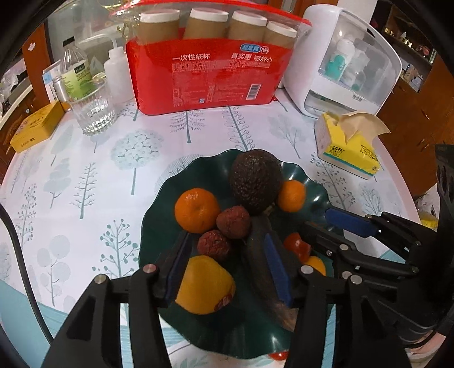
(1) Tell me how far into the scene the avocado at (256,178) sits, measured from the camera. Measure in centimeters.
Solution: 17.3 cm, roughly.
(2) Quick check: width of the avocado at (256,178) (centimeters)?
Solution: About 6.2 cm.
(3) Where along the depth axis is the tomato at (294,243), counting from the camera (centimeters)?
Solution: 16.7 cm from the camera.
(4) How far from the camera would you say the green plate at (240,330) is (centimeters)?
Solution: Approximately 13.4 cm.
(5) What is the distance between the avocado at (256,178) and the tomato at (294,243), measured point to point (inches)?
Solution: About 3.1 in.
